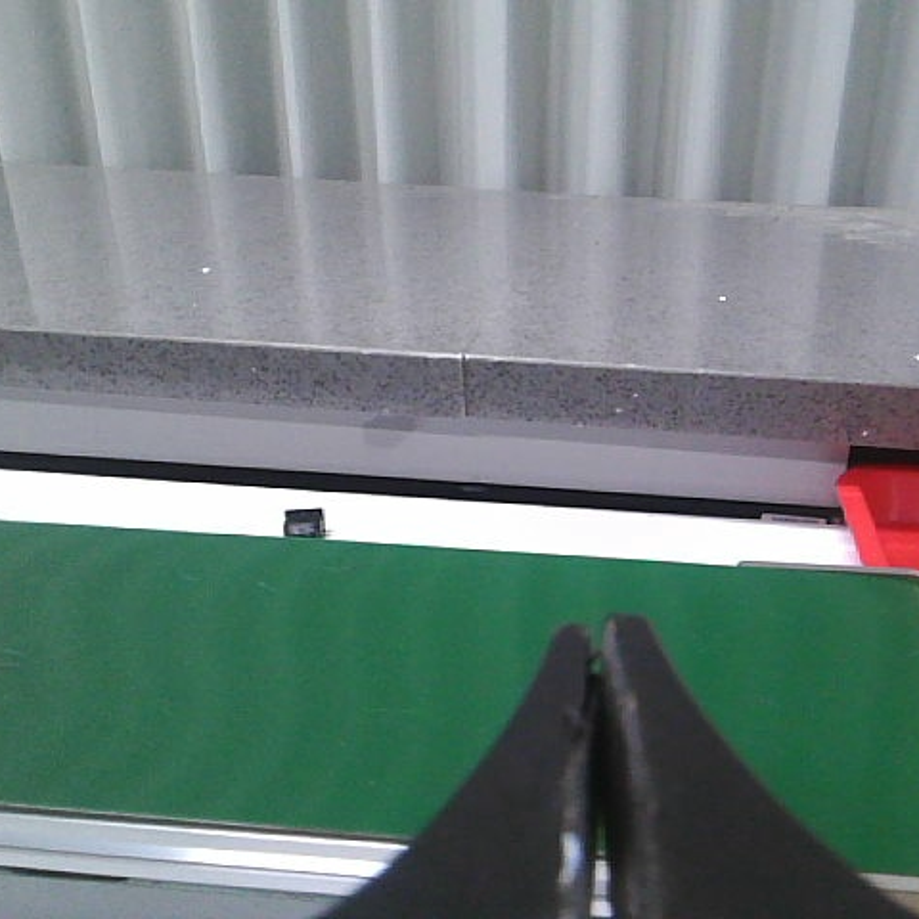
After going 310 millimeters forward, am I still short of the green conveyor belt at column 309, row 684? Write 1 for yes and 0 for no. 0
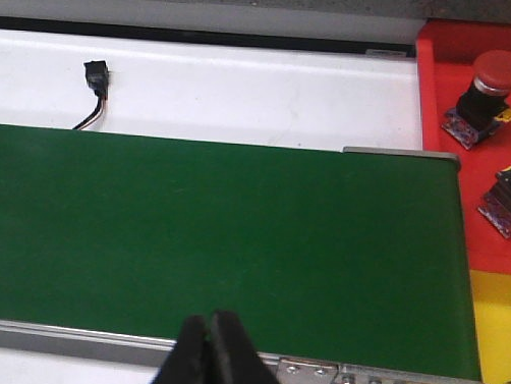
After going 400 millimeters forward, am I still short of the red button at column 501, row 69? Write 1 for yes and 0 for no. 0
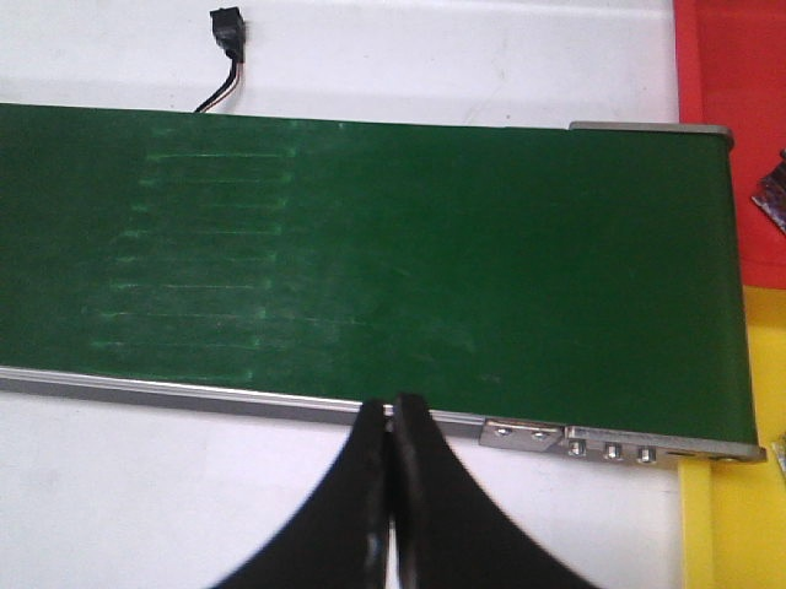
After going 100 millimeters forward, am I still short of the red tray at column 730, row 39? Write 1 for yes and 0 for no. 1
